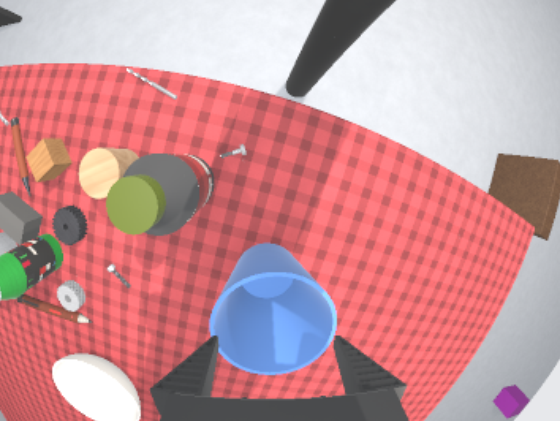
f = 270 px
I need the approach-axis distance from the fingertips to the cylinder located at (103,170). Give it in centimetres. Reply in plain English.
The forward offset of the cylinder located at (103,170) from the gripper's fingertips along the approach axis is 5.7 cm.
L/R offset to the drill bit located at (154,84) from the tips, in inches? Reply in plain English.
The left/right gap between the gripper fingers and the drill bit located at (154,84) measures 4.3 in left.
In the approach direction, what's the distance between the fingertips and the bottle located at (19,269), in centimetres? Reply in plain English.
In the pointing direction, the distance still to close between the jaws and the bottle located at (19,269) is 2.7 cm.
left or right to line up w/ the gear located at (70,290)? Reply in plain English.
To reach the gear located at (70,290), the hand has to go left.
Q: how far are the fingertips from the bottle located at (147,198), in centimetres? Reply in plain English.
The gap from the gripper tips to the bottle located at (147,198) is around 11.7 cm.
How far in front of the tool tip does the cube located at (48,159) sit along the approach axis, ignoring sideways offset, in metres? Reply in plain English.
Moving straight along its axis, the tool tip reaches the level of the cube located at (48,159) after 0.071 m.
